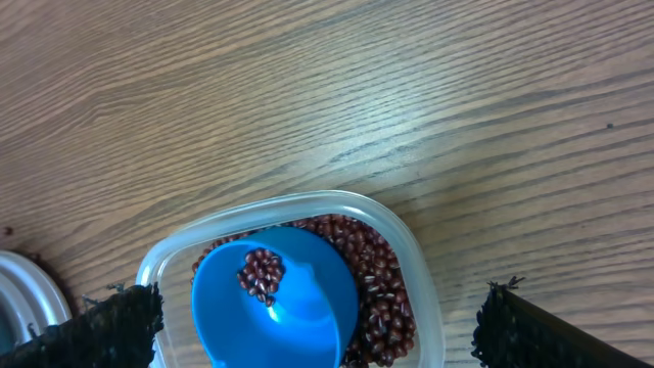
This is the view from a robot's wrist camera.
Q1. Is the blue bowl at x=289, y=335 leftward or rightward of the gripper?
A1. left

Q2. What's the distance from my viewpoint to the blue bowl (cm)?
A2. around 20.2 centimetres

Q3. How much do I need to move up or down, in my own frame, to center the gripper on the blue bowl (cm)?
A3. down by 9.8 centimetres

